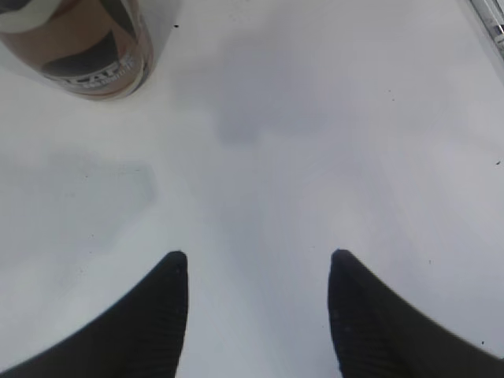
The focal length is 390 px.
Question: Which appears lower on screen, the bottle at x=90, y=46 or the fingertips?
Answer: the fingertips

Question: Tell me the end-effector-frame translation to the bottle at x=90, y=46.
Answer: 6.4 centimetres left; 6.6 centimetres up; 5.5 centimetres forward

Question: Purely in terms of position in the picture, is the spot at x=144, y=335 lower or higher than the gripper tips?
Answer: lower

